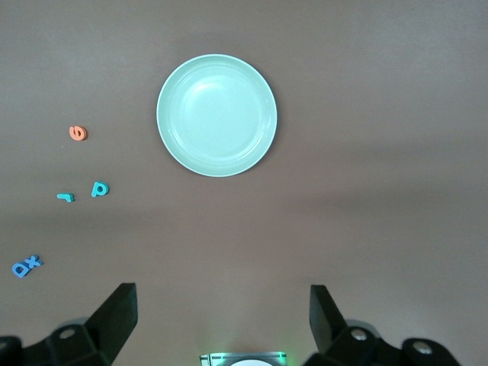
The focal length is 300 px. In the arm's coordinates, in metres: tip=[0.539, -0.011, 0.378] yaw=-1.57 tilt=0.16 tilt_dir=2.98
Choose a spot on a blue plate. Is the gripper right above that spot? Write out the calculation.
Blue plate: pixel (216, 110)
Spot straight below the gripper: (242, 160)
Offset right in the image: about -0.045 m
Offset up in the image: about 0.086 m
Image right, in the arm's axes = (cos(yaw), sin(yaw)) = (cos(-1.57), sin(-1.57)) = (0.001, -1.000)
Image up, in the arm's axes = (-sin(yaw), cos(yaw)) = (1.000, 0.001)
Move = offset right * image right + offset up * image up = -0.045 * (0.001, -1.000) + 0.086 * (1.000, 0.001) = (0.086, 0.045) m
Target = tip + move = (0.539, -0.011) + (0.086, 0.045) = (0.625, 0.034) m
Distance to move = sqrt(0.086^2 + 0.045^2) = 0.097 m
Lined up (within 0.02 m)? 0.097 >= 0.02, so no
